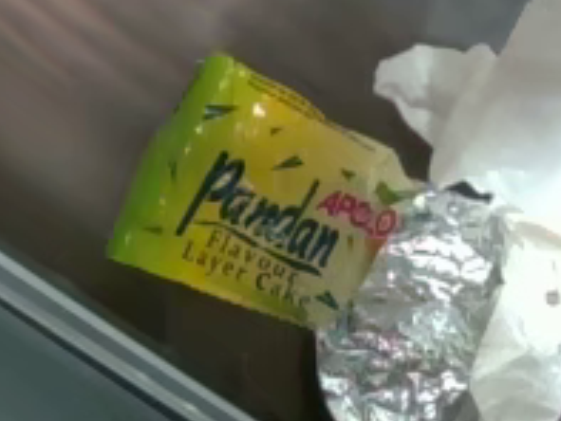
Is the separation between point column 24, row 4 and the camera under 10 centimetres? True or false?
false
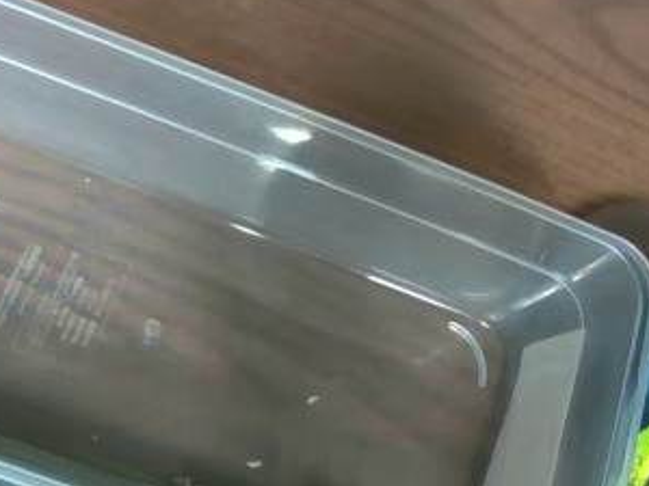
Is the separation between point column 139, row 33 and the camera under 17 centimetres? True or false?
false
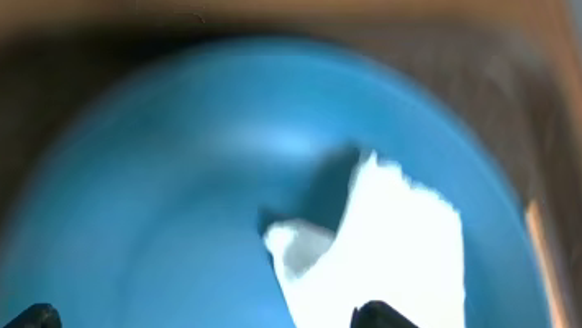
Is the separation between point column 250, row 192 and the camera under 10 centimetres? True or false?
false
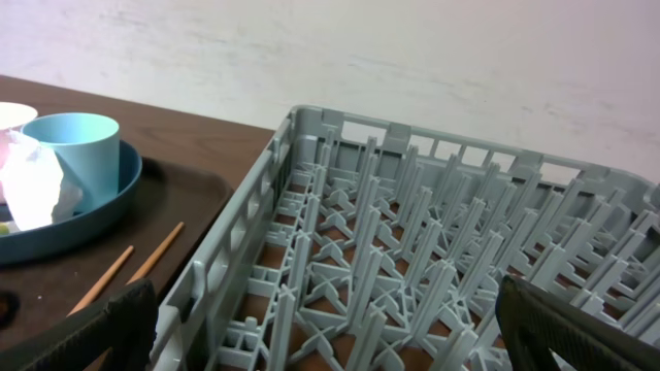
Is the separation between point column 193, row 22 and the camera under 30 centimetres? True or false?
false
